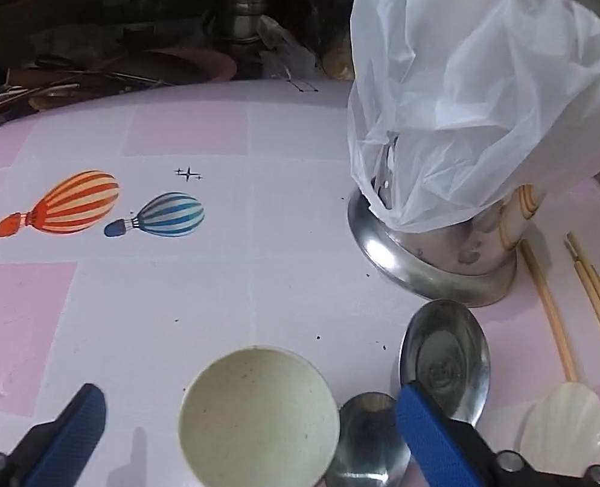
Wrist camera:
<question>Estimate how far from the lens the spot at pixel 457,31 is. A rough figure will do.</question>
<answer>roughly 11 centimetres</answer>
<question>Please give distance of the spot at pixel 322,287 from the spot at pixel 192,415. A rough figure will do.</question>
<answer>roughly 10 centimetres</answer>
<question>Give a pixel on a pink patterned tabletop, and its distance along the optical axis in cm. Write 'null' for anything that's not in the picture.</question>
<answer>9,325, 15 centimetres</answer>
